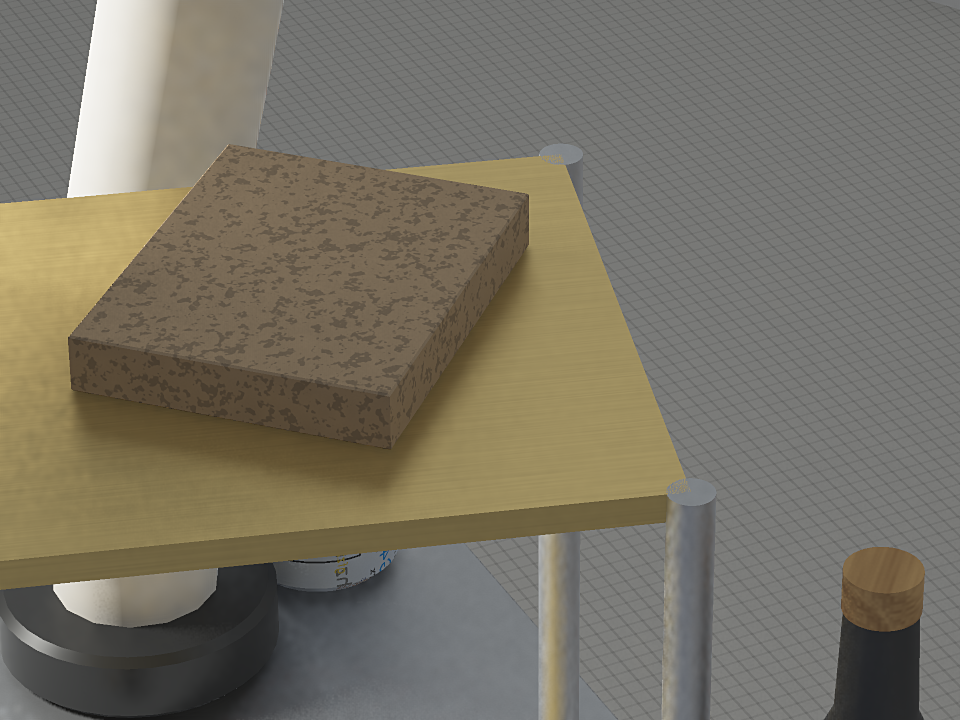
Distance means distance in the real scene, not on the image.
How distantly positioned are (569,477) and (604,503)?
20 millimetres

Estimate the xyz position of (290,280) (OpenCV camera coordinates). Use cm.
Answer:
(-7.3, -3.1, 159.6)

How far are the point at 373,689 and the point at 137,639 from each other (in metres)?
0.115

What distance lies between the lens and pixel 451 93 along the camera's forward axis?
4381 millimetres

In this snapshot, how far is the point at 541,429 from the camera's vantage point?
155.1cm

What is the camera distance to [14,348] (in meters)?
1.602

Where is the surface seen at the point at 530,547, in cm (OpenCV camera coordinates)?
(4.4, 16.5, 365.9)

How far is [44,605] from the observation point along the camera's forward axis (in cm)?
196.8

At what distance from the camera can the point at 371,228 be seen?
163.0 centimetres

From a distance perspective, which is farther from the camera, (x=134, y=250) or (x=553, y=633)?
(x=553, y=633)

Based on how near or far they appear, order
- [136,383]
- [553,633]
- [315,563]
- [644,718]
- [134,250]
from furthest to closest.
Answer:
[644,718] → [315,563] → [553,633] → [134,250] → [136,383]

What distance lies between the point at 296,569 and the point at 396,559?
6.0 cm

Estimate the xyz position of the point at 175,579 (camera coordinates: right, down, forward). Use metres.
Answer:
(-0.143, 0.103, 1.947)

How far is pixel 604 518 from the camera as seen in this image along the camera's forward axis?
59.60 inches

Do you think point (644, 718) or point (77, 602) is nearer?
point (77, 602)

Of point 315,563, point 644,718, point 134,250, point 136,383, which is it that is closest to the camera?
point 136,383

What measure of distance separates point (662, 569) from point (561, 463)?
2.107 meters

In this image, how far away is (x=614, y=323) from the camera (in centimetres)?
161.5

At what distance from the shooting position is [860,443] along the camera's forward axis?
3.799 metres

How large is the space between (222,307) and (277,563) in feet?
1.518

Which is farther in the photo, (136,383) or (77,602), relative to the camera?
(77,602)

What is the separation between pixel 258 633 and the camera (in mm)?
1964

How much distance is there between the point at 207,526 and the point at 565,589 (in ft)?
1.207
